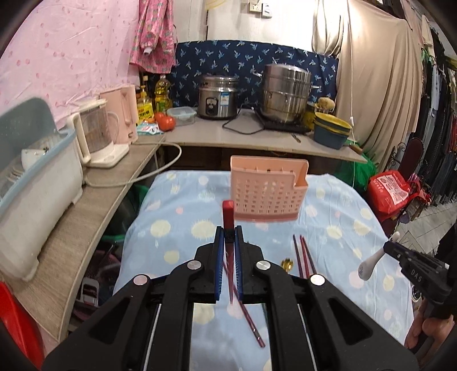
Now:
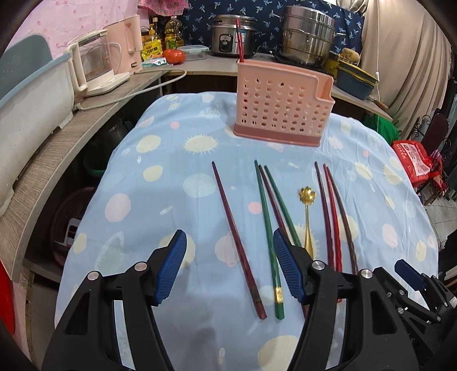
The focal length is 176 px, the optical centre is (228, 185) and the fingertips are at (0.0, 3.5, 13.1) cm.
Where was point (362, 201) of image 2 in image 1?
[331, 258]
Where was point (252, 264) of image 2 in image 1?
[252, 316]
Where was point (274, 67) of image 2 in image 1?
[260, 171]
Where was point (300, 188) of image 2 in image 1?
[281, 261]
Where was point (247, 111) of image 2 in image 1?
[239, 202]
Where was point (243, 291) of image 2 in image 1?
[248, 333]
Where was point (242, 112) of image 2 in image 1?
[235, 202]
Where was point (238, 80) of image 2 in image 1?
[231, 180]
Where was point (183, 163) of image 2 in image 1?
[194, 248]
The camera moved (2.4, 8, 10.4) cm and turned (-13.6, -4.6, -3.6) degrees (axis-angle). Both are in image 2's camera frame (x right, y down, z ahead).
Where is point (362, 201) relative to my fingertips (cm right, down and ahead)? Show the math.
In image 1: (331, 258)
Lens distortion: too large to triangulate
Depth ≈ 24.6 cm
Right of the camera ≈ 23.6 cm
Down from the camera ≈ 2.8 cm
Offset = (right, down, depth) - fingertips = (23.6, 2.8, 24.6) - (0.0, 3.5, 13.1) = (23.6, -0.7, 11.5) cm
Between the fingers? no
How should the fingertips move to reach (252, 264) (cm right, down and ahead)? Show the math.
In image 1: (252, 316)
Lens distortion: too large to triangulate
Depth ≈ 18.7 cm
Right of the camera ≈ 2.7 cm
Down from the camera ≈ 9.2 cm
Offset = (right, down, depth) - fingertips = (2.7, 9.2, 18.7) - (0.0, 3.5, 13.1) = (2.7, 5.7, 5.6) cm
Between the fingers? no
